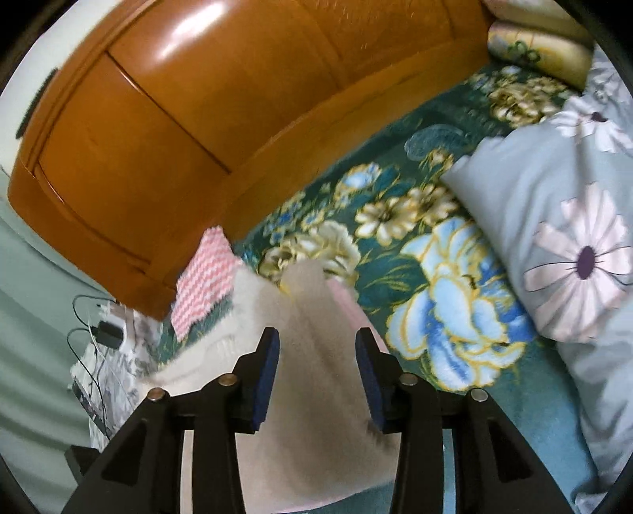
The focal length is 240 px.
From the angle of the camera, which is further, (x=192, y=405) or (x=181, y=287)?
(x=181, y=287)

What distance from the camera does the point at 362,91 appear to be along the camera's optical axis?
12.94 inches

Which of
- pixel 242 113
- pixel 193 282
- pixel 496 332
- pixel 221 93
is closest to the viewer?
pixel 496 332

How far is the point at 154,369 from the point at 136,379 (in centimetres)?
6.1

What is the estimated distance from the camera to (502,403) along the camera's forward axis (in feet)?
0.492

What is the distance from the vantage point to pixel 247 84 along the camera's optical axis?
0.271 metres

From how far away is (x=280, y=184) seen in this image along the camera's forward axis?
0.413m

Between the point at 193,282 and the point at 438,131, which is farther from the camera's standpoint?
the point at 193,282

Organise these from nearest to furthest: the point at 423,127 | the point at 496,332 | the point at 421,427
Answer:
1. the point at 421,427
2. the point at 496,332
3. the point at 423,127

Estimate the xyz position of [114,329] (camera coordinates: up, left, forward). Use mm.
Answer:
(-126, 435, 380)

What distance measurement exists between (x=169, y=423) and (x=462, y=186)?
32.9 cm

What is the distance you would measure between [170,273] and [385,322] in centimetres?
42.9

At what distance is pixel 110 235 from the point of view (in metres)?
0.331

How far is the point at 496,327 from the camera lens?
187 mm

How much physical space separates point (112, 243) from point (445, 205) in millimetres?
562

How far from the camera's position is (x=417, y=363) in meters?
0.219

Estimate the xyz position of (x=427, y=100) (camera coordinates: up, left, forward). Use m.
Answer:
(0.354, -0.233, 0.369)

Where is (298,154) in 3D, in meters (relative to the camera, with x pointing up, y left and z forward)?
(0.202, 0.030, 0.383)

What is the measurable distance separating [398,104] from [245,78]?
0.284 meters

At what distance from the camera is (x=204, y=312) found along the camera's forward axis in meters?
0.412

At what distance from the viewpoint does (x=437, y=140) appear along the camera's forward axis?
0.321 metres

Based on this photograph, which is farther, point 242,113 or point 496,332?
point 242,113

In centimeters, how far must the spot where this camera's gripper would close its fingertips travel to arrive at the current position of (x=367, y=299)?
16.7

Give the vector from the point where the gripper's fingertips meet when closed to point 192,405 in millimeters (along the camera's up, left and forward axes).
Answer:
(-9, 43, -65)

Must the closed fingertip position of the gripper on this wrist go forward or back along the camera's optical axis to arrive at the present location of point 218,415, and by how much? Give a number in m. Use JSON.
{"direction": "back", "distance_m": 0.072}

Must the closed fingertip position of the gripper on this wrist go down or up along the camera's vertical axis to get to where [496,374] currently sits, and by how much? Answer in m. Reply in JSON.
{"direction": "down", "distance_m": 0.061}

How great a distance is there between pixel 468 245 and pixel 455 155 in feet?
0.533
